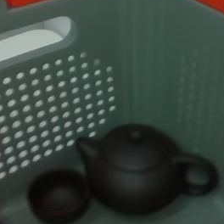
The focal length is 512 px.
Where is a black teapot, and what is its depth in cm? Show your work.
Pixel: (136, 177)
Edges: (88, 184), (185, 153)
Apparent size = √((185 − 88)² + (184 − 153)²) = 102 px
Physical size ≈ 8.3 cm
Distance = focal length × physical size ÷ apparent size = 512 × 8.3 ÷ 102 = 41.7 cm
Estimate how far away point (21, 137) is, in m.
0.397
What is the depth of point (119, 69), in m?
0.419
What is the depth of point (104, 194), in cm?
40.5
